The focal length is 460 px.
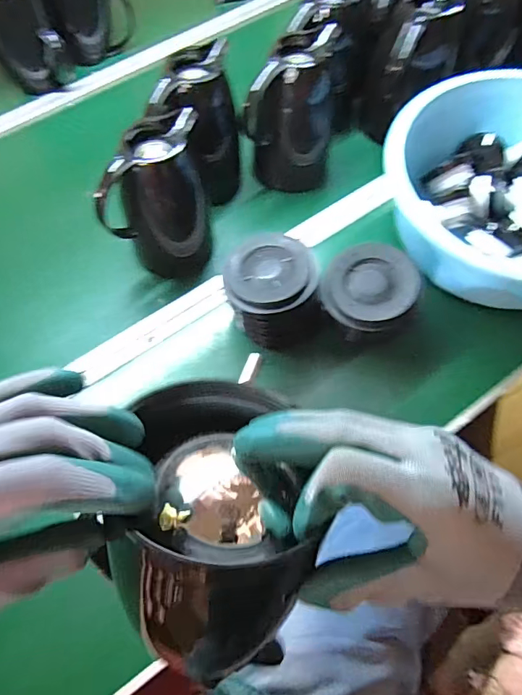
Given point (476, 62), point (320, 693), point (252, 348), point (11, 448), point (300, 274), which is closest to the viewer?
point (11, 448)

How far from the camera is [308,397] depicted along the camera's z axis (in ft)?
2.309

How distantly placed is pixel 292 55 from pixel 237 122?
111mm

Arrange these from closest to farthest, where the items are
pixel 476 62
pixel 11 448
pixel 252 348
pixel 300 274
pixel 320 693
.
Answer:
1. pixel 11 448
2. pixel 320 693
3. pixel 300 274
4. pixel 252 348
5. pixel 476 62

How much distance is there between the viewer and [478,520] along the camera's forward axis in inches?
7.95

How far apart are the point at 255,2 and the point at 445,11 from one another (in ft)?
1.461

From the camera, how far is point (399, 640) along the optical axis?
16.78 inches

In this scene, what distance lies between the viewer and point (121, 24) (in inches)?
35.15

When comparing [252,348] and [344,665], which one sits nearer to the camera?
[344,665]

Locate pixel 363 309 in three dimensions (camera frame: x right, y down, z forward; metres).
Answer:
(0.129, -0.048, 0.590)

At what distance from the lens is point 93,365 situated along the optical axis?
597 millimetres

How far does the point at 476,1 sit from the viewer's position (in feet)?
2.635

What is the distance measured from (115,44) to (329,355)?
2.520ft

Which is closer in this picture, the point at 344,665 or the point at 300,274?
the point at 344,665

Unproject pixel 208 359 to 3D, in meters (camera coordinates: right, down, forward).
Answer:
(-0.076, 0.017, 0.651)

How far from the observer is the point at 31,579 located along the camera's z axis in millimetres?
209

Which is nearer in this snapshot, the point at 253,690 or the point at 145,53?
the point at 253,690

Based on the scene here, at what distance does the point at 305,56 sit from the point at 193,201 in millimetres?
253

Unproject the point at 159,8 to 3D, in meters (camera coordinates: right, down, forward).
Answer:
(-0.202, -0.671, 0.903)

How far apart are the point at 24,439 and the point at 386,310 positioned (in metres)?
0.477

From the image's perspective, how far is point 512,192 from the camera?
28.67 inches

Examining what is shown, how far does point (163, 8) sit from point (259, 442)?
100.1 centimetres

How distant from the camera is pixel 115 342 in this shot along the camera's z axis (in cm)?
62.3
